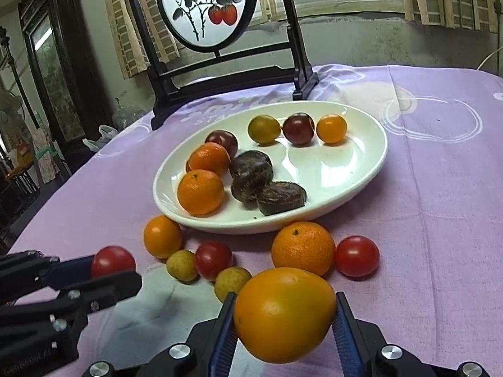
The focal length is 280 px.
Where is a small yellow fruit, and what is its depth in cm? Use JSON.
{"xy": [231, 279], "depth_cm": 18.2}
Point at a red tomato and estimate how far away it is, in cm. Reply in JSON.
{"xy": [356, 255], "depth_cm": 17.8}
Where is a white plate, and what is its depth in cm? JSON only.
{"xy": [331, 173], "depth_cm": 27.3}
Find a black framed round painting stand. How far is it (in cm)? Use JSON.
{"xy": [208, 23], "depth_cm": 42.4}
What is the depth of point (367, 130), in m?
0.291
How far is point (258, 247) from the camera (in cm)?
22.7
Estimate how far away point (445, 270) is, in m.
0.172
